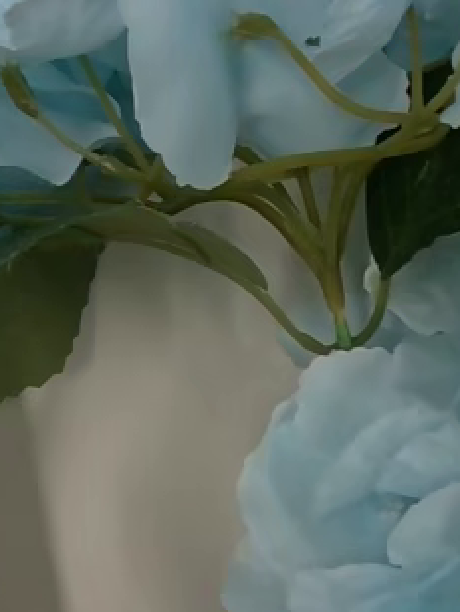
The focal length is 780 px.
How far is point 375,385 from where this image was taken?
0.497 feet

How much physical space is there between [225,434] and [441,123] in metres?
0.099

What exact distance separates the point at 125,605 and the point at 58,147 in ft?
0.396

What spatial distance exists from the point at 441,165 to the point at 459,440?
0.048 meters

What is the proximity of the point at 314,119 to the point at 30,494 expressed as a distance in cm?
12.0

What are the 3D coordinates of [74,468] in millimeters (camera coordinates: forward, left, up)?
(199, 40, -42)

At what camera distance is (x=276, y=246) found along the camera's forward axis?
195mm

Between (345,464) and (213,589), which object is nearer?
(345,464)

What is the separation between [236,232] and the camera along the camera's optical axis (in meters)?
0.194

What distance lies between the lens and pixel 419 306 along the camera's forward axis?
0.158 metres

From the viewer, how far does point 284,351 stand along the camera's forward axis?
19.8 cm

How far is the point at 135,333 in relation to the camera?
0.197 metres

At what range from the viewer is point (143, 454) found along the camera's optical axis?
0.653 feet

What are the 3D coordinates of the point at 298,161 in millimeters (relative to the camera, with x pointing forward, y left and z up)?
(146, -12, 26)

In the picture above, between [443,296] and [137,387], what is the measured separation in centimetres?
8.1

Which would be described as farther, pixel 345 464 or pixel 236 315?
pixel 236 315

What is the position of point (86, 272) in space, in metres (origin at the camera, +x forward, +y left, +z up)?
(0.192, 0.035, 0.008)

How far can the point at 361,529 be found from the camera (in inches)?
5.56

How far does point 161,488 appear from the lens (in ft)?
0.656

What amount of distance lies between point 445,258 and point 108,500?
0.105 metres
